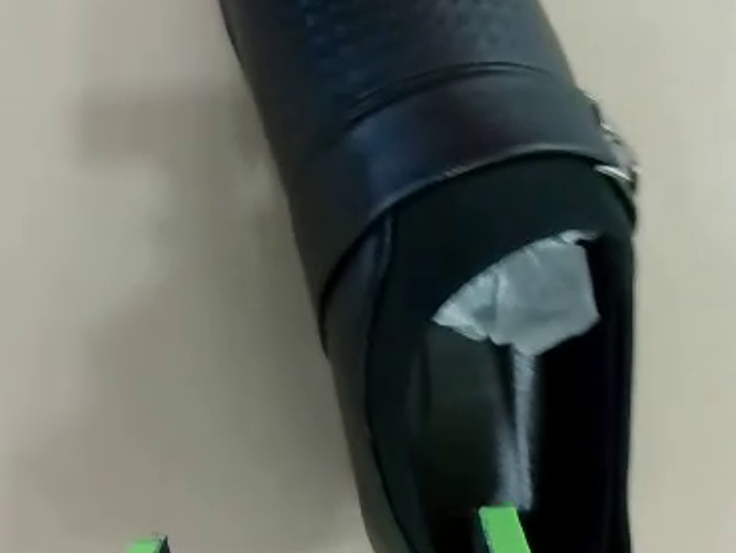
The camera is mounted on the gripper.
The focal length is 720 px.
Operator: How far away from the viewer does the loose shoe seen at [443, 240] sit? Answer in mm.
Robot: 137
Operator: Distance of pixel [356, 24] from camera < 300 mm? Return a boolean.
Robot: true
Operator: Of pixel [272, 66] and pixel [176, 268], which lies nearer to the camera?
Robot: pixel [272, 66]
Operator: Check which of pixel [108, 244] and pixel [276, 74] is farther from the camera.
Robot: pixel [108, 244]
